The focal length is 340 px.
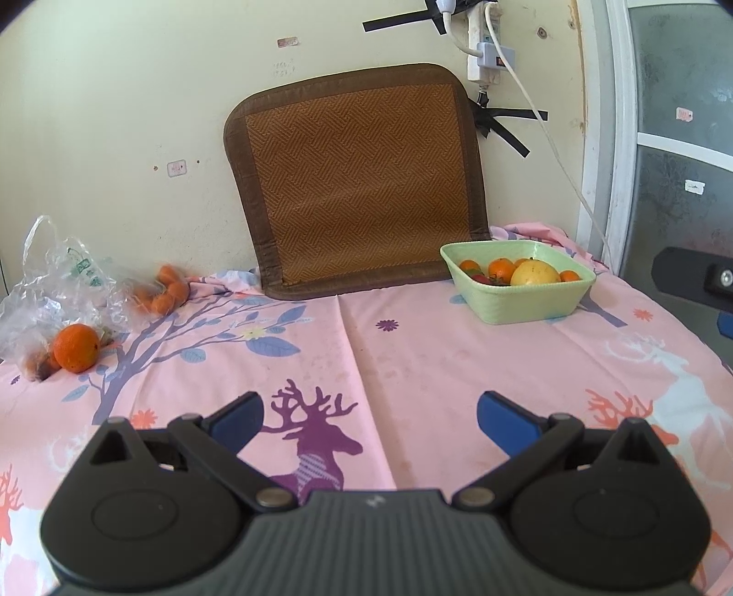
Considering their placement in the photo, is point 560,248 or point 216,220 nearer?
point 216,220

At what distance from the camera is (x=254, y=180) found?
1.571ft

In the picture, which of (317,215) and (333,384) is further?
(317,215)

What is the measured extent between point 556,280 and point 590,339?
0.079m

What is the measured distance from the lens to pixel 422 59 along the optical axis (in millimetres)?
433

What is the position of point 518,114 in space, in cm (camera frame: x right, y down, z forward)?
(26.0, -36.1, 49.9)

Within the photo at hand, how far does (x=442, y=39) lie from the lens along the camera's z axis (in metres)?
0.418

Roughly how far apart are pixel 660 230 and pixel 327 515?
656 millimetres

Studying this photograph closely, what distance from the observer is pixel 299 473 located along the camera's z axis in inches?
8.76

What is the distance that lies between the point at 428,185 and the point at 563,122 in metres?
0.334

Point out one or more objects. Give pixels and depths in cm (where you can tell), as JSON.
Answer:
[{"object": "frosted glass door", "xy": [677, 137]}, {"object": "brown woven mat", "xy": [358, 183], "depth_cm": 50.4}, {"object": "big yellow fruit", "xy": [535, 273], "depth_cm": 35.8}, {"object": "orange", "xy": [76, 346]}, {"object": "pale green basket", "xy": [526, 306], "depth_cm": 35.8}, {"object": "white cable", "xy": [498, 50]}]

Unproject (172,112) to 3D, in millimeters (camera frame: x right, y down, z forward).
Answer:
(-319, -320, 399)

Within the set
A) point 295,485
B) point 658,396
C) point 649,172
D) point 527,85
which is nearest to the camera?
point 295,485

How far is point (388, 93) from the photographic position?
440mm

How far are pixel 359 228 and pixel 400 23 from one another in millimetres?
362

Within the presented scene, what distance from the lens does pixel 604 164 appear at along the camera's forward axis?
517 mm

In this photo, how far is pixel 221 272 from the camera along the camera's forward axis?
53.6 cm

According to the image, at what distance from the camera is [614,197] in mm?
510
